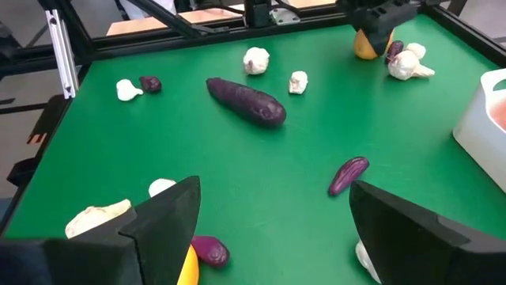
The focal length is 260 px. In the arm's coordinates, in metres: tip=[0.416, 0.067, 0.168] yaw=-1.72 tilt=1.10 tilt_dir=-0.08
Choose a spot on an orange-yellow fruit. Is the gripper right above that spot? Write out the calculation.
Orange-yellow fruit: at (362, 47)
Where the gripper would land: below the image
Offset right in the image ≈ 0.156 m
Offset up in the image ≈ 0.355 m
Image right, in the arm's axes = (cos(yaw), sin(yaw)) = (cos(-1.72), sin(-1.72)) = (-0.149, -0.989)
Image up, in the arm's axes = (-sin(yaw), cos(yaw)) = (0.989, -0.149)
Move = offset right × image right + offset up × image up = 0.156 × (-0.149, -0.989) + 0.355 × (0.989, -0.149) = (0.328, -0.207) m
Goal = tip + move = (0.416, 0.067) + (0.328, -0.207) = (0.744, -0.140) m
Distance to move = √(0.328² + (-0.207)²) = 0.388 m
Lined up (within 0.02 m)? 0.388 ≥ 0.02, so no
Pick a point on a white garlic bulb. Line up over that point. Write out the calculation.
White garlic bulb: at (297, 83)
Where the gripper would land: below the image
Offset right in the image ≈ 0.036 m
Offset up in the image ≈ 0.276 m
Image right, in the arm's axes = (cos(yaw), sin(yaw)) = (cos(-1.72), sin(-1.72)) = (-0.149, -0.989)
Image up, in the arm's axes = (-sin(yaw), cos(yaw)) = (0.989, -0.149)
Move = offset right × image right + offset up × image up = 0.036 × (-0.149, -0.989) + 0.276 × (0.989, -0.149) = (0.268, -0.077) m
Goal = tip + move = (0.416, 0.067) + (0.268, -0.077) = (0.684, -0.010) m
Distance to move = √(0.268² + (-0.077)²) = 0.279 m
Lined up to begin with (within 0.02 m)? 0.279 ≥ 0.02, so no
